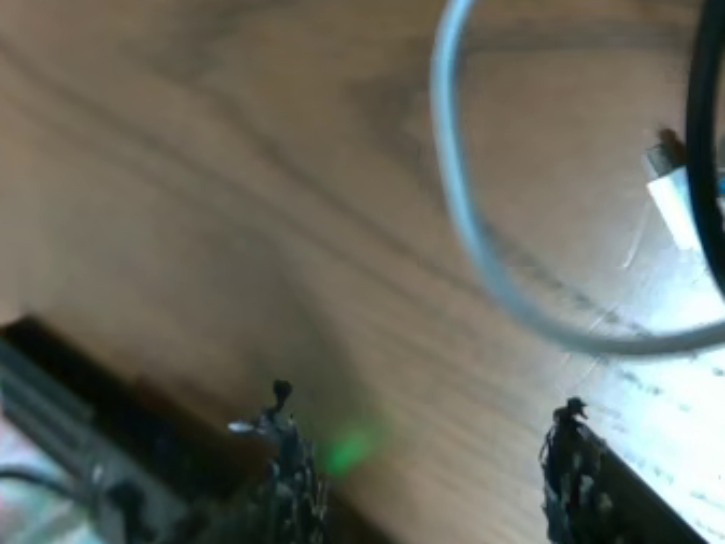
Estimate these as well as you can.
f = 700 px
Q: Which has more distance from the camera: the surface at (685, 155) or the surface at (476, 480)? Tell me briefly.
A: Probably the surface at (476, 480).
Q: Which of the surface at (459, 263) or the surface at (721, 439) is the shorter distance from the camera? Tell me briefly.
A: Going with the surface at (721, 439).
Q: Work out how far the surface at (702, 510) is from the camera's viewpoint. In mm, please. Tell me briefly.
A: Close to 171 mm.
Q: Depth ordering question: the surface at (336, 530) in front of the surface at (534, 5) relative to the camera? Answer yes or no.
A: no
Q: distance the surface at (336, 530) and the surface at (721, 439)
In mm, please. Answer in a sentence.
A: The distance is about 156 mm.
Q: Measure how far the surface at (685, 155) and the surface at (702, 510) are from each other. In mm, please. Answer in a sentence.
A: It comes to 90 mm.
Q: Between the surface at (459, 263) and the surface at (476, 480), what's the distance in mm? Tell me briefly.
A: Around 71 mm.
